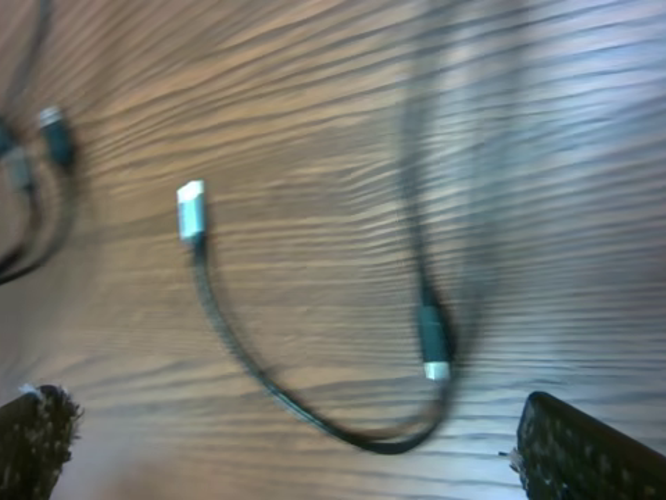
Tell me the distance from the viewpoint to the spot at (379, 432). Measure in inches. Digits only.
8.4

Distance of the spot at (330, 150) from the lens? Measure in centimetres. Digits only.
19.7

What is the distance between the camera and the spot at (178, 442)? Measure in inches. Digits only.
11.5

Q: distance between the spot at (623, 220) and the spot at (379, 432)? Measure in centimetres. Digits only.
13.5

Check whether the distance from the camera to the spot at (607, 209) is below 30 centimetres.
Yes

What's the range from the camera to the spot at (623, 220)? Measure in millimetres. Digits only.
151

